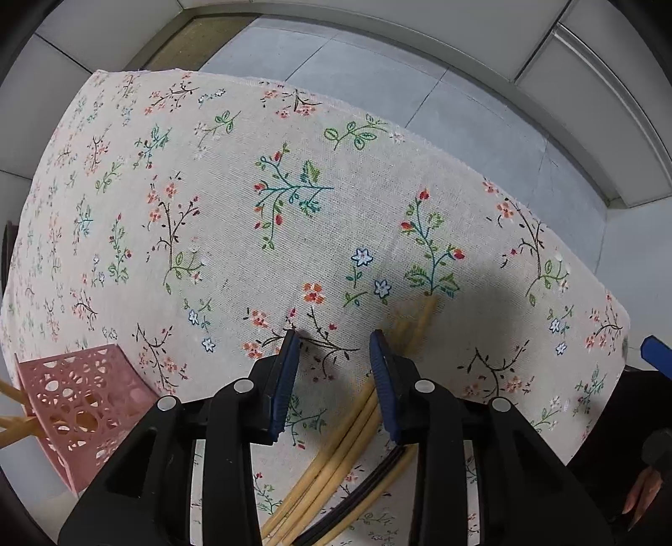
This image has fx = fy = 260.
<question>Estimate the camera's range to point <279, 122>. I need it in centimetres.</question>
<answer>12.9</answer>
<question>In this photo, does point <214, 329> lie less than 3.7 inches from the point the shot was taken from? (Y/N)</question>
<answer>N</answer>
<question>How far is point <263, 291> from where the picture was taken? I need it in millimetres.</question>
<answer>129</answer>
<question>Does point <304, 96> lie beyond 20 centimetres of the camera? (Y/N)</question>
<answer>N</answer>
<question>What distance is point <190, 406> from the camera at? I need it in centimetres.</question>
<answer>6.8</answer>
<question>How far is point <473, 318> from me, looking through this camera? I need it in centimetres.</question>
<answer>11.8</answer>
